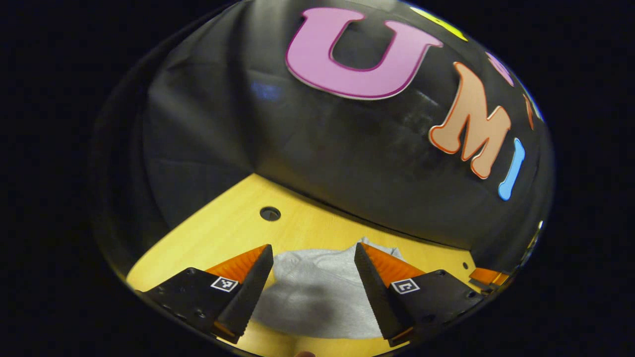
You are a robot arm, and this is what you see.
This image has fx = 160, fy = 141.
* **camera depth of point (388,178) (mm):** 331
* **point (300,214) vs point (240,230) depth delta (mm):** 107
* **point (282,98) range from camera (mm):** 270
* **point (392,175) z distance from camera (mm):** 325
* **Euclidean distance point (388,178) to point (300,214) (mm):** 244
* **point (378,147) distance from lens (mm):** 297
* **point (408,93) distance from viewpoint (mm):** 219
